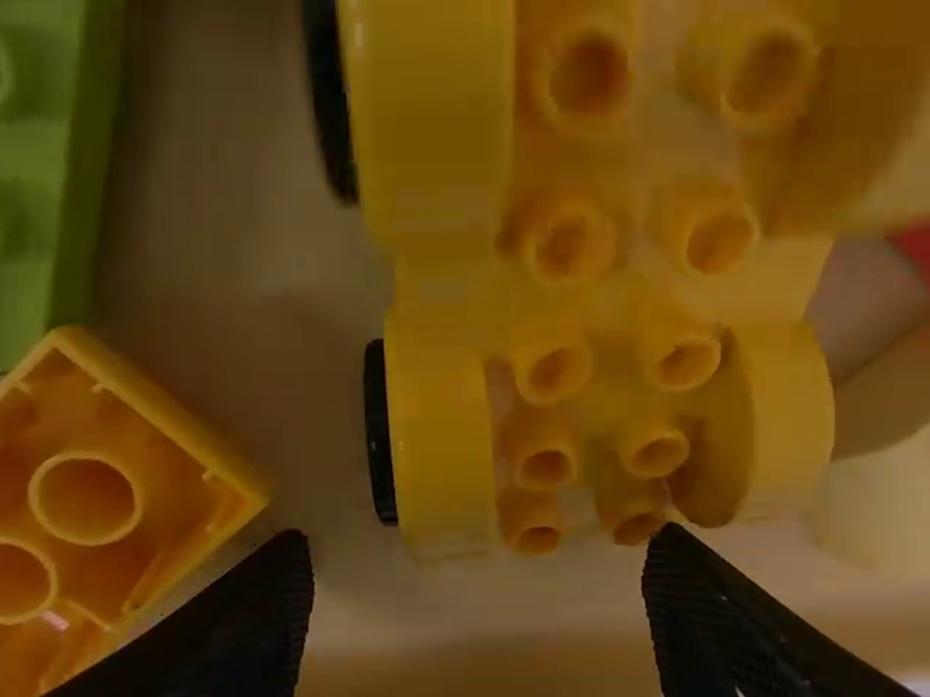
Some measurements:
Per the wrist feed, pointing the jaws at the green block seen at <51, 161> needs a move up.
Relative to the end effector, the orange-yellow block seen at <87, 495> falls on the left.
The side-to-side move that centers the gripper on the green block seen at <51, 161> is 5.1cm to the left.
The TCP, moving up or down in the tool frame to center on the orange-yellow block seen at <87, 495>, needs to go 2.4cm up.
